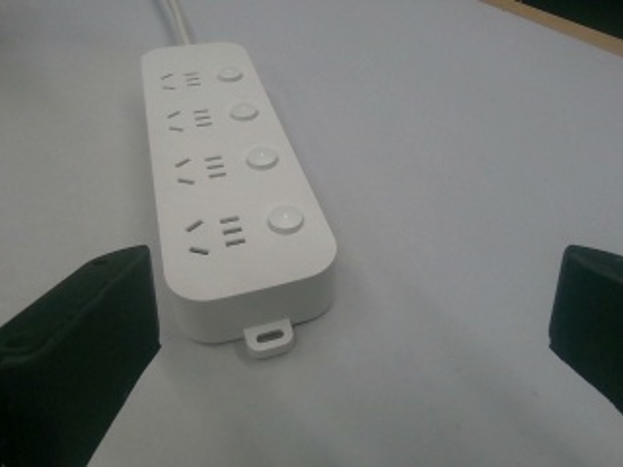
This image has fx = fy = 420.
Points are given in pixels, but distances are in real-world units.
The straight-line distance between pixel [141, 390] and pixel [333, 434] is 7.3 cm.
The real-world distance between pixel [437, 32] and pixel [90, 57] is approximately 29.8 cm.
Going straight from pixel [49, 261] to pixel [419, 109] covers 24.6 cm.
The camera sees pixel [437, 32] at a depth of 38.9 cm.
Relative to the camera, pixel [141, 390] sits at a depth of 15.5 cm.
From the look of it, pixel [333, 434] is 15.0 cm from the camera.
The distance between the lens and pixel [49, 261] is 19.2 cm.
